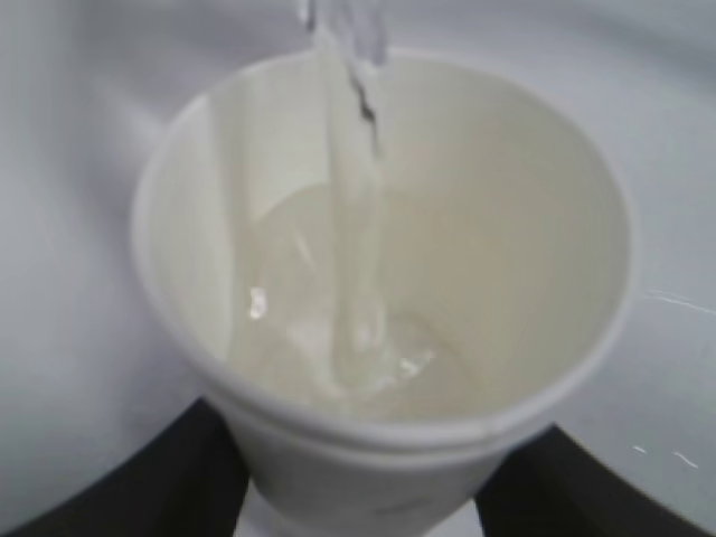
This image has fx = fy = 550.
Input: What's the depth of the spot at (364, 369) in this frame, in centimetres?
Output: About 14.6 cm.
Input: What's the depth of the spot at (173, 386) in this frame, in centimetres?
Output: About 17.4 cm.
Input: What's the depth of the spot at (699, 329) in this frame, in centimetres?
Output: About 20.2 cm.
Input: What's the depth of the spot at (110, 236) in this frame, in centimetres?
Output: About 20.8 cm.
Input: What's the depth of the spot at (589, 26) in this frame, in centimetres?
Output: About 33.5 cm.
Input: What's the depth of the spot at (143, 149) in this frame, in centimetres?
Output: About 23.8 cm.
